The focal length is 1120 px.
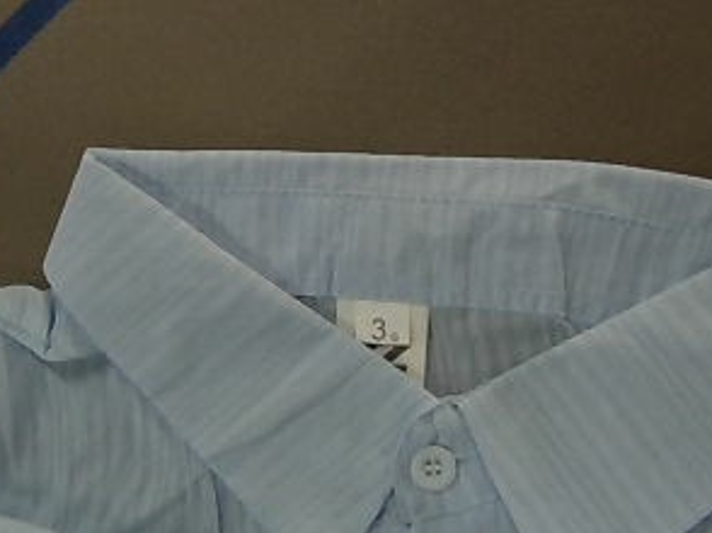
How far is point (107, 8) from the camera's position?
324mm

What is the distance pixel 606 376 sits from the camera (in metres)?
0.290

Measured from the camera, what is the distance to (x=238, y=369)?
305 millimetres

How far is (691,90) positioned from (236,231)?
12.7 centimetres

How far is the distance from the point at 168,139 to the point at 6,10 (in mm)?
64

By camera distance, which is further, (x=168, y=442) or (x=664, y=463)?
(x=168, y=442)

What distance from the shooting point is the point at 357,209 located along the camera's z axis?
12.08 inches

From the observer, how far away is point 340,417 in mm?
301

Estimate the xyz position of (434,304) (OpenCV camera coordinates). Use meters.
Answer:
(0.021, 0.010, 0.305)

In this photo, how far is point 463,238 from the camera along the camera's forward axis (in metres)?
0.303

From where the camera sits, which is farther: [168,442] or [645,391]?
[168,442]

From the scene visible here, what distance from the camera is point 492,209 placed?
11.91 inches

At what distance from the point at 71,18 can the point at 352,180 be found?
0.098m

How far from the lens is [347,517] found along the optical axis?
0.298m

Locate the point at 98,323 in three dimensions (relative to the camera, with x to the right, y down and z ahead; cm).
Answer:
(-7.3, 1.6, 31.1)

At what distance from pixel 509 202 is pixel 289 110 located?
67 millimetres

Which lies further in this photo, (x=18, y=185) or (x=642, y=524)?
(x=18, y=185)

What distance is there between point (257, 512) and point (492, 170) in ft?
0.365

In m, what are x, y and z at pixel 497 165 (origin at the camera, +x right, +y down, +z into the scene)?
(0.037, -0.027, 0.303)

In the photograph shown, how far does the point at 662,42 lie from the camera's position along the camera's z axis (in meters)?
0.308

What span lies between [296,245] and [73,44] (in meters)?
0.091
